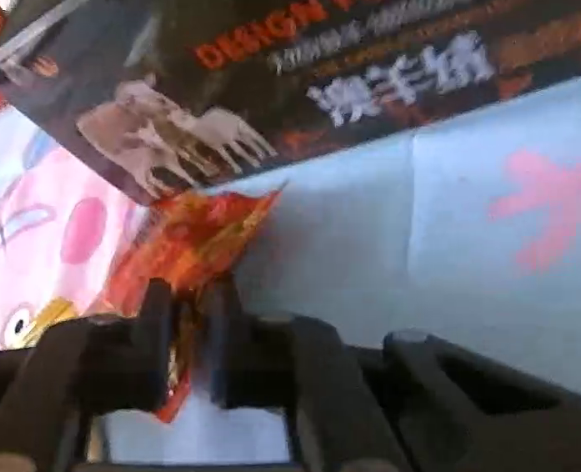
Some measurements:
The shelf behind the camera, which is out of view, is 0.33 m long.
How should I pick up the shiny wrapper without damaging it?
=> Pinch it gently by an edge.
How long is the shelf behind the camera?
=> The shelf behind the camera is 0.33 m long.
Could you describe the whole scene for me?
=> A black gripper reaches in from the bottom of the view, close to a shiny red and orange wrapper. Behind it is a dark printed package with pale animals and Chinese characters on it. The surface underneath is light blue with pink shapes, and there is a pink patterned area on the left.
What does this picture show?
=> It shows a robot gripper beside a red and orange wrapper and a dark printed package on a light blue surface with pink shapes.
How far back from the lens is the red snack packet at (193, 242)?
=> 6.6in.
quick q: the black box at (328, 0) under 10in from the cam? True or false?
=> True.
